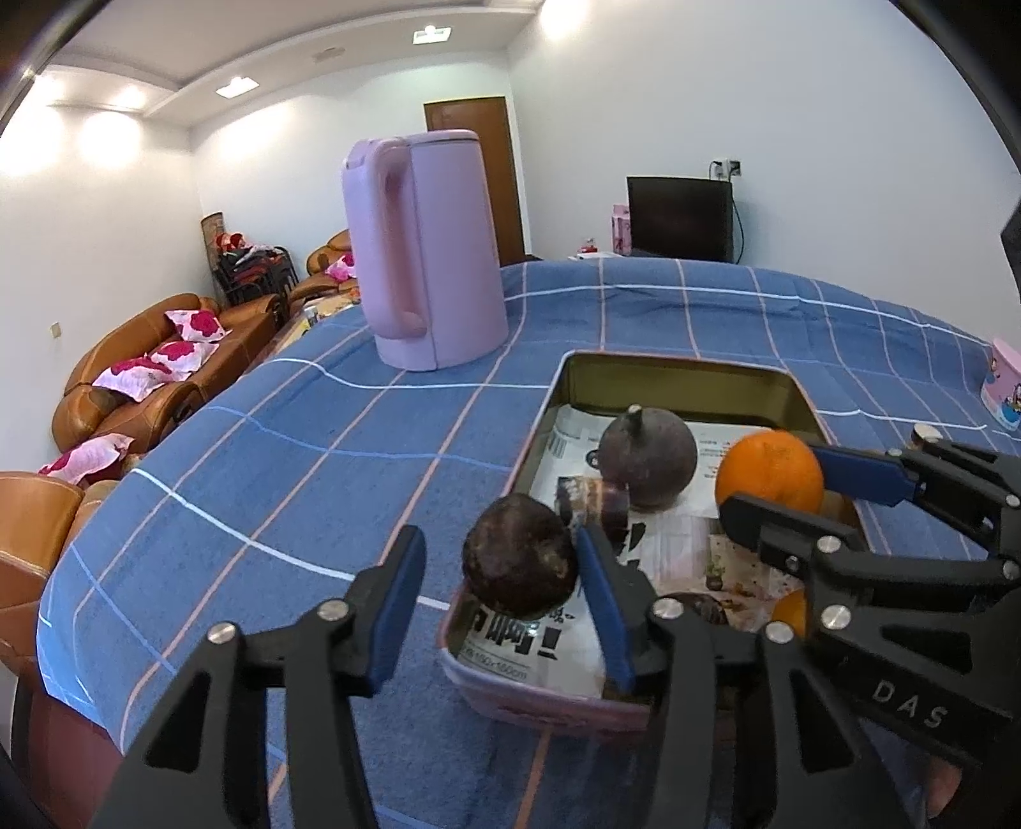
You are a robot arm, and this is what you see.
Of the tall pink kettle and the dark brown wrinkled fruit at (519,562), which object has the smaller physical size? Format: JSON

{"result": "dark brown wrinkled fruit"}

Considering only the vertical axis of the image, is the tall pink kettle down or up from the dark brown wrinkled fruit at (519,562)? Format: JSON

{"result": "up"}

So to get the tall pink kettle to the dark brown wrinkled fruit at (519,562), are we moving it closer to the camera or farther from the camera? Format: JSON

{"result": "closer"}

